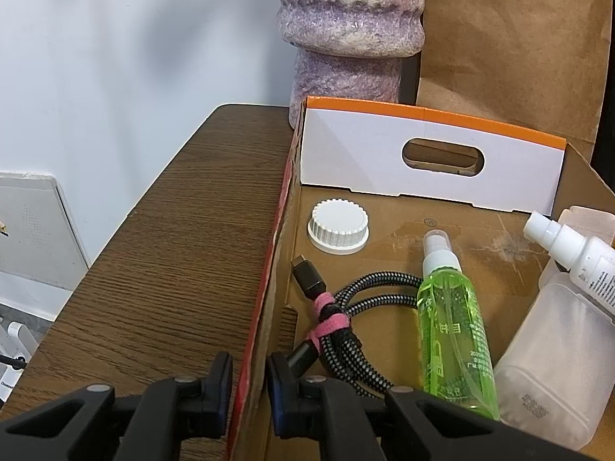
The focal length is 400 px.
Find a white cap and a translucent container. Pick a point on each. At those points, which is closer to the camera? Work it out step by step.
White cap: pixel (337, 227), depth: about 24.4 cm
Translucent container: pixel (559, 366), depth: about 13.1 cm
Compare the depths: 13.1 < 24.4
Closer to the camera: translucent container
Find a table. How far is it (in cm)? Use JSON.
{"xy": [178, 248], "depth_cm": 26.4}
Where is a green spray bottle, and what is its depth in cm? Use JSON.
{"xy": [454, 329], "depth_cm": 16.7}
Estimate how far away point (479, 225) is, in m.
0.27
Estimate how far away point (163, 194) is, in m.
0.31
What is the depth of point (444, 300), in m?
0.18
